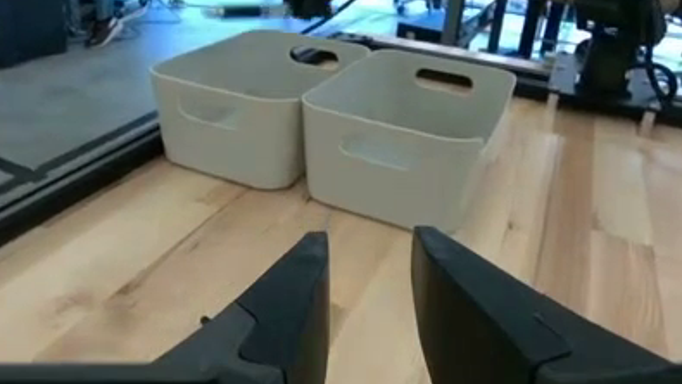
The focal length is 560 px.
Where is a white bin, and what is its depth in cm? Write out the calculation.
Location: (397, 130)
Endpoints: (304, 121), (485, 153)
Size in pixels = √((485 − 304)² + (153 − 121)²) = 184 px
Physical size ≈ 13.0 cm
Depth = focal length × physical size ÷ size in pixels = 560 × 13.0 ÷ 184 = 39.6 cm
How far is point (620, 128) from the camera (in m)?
0.628
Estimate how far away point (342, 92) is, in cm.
48.9
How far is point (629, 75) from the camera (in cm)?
66.1
